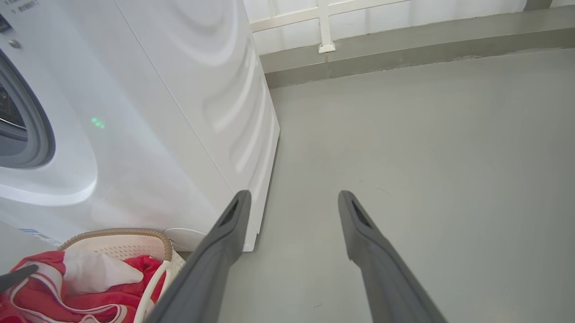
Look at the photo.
Give me the difference in range between the spot at 515,187 and the spot at 92,66, the first being farther. Use inches. Digits only.
10

Depth of the spot at 104,133 from the viewer (inches)? Digits only.
10

Depth check: is the spot at 79,142 in front of the spot at 103,61 from the camera's point of view?
No.

Determine whether the spot at 267,16 is positioned farther from the camera than the spot at 439,214.
Yes.

